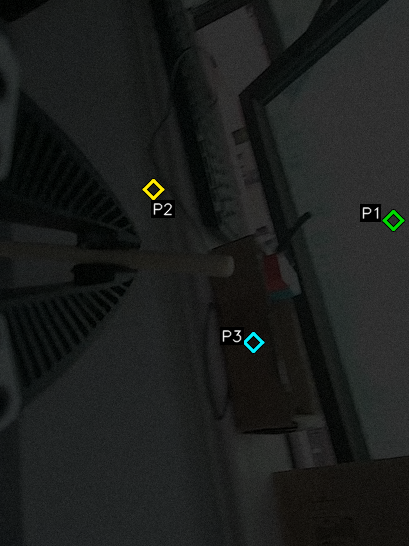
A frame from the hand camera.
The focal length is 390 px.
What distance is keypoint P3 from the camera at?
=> Close to 34.3 cm.
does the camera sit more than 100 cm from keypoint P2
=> No
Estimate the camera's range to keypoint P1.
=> 64.7 cm.
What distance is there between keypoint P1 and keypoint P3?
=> I get 42.9 cm.
